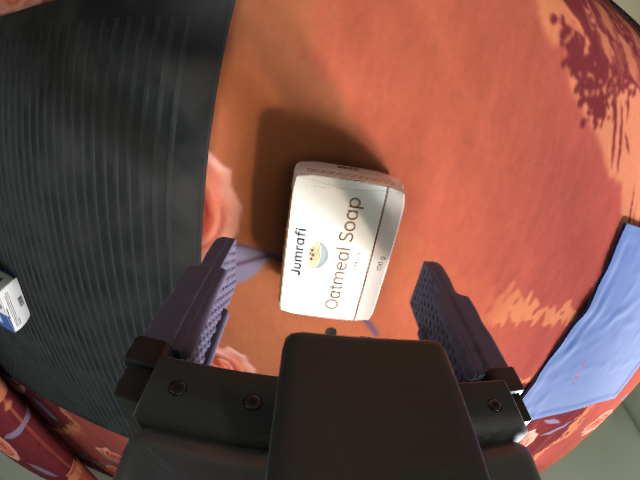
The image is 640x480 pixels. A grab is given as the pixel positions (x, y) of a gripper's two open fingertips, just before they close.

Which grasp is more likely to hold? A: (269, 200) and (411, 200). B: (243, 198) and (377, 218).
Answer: A

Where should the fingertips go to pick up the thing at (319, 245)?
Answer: [[269, 228], [396, 246]]

